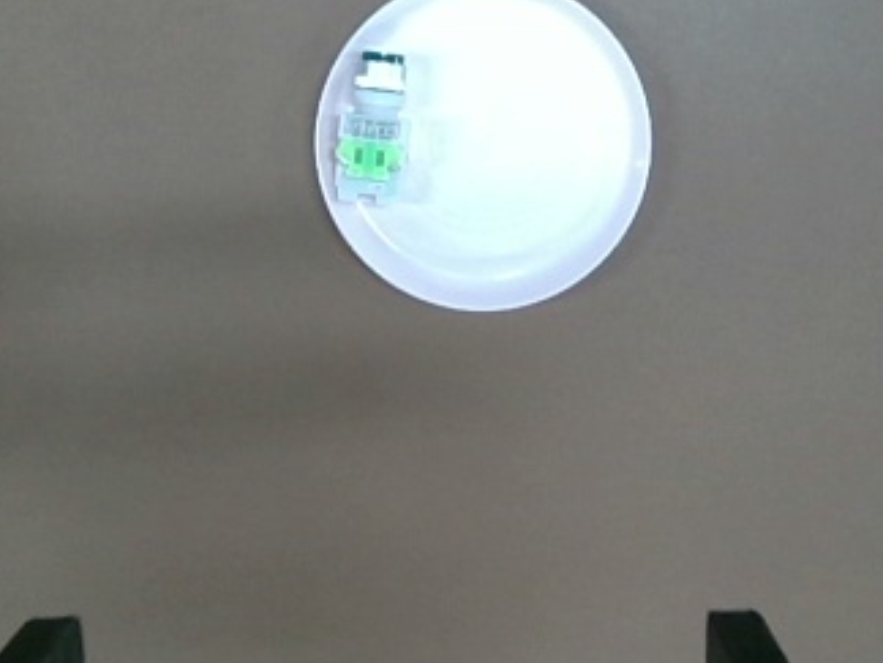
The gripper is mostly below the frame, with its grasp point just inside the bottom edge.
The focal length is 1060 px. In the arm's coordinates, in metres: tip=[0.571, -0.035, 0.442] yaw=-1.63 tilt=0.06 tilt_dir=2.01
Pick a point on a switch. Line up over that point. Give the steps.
Switch: at (377, 135)
Spot straight below the gripper: (479, 243)
Gap right in the image ≈ -0.054 m
Gap up in the image ≈ 0.062 m
Image right, in the arm's axes = (cos(yaw), sin(yaw)) = (cos(-1.63), sin(-1.63)) = (-0.059, -0.998)
Image up, in the arm's axes = (-sin(yaw), cos(yaw)) = (0.998, -0.059)
Move = gap right × image right + gap up × image up = -0.054 × (-0.059, -0.998) + 0.062 × (0.998, -0.059) = (0.065, 0.050) m
Goal = tip + move = (0.571, -0.035) + (0.065, 0.050) = (0.636, 0.015) m
Length of the move = √(0.065² + 0.050²) = 0.082 m
Lined up before moving (within 0.02 m)? 0.082 ≥ 0.02, so no
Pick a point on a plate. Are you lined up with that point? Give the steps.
Plate: at (543, 205)
Spot straight below the gripper: (479, 243)
Gap right in the image ≈ 0.037 m
Gap up in the image ≈ 0.021 m
Image right, in the arm's axes = (cos(yaw), sin(yaw)) = (cos(-1.63), sin(-1.63)) = (-0.059, -0.998)
Image up, in the arm's axes = (-sin(yaw), cos(yaw)) = (0.998, -0.059)
Move = gap right × image right + gap up × image up = 0.037 × (-0.059, -0.998) + 0.021 × (0.998, -0.059) = (0.019, -0.038) m
Goal = tip + move = (0.571, -0.035) + (0.019, -0.038) = (0.590, -0.073) m
Length of the move = √(0.019² + (-0.038)²) = 0.042 m
Lined up (within 0.02 m)? 0.042 ≥ 0.02, so no
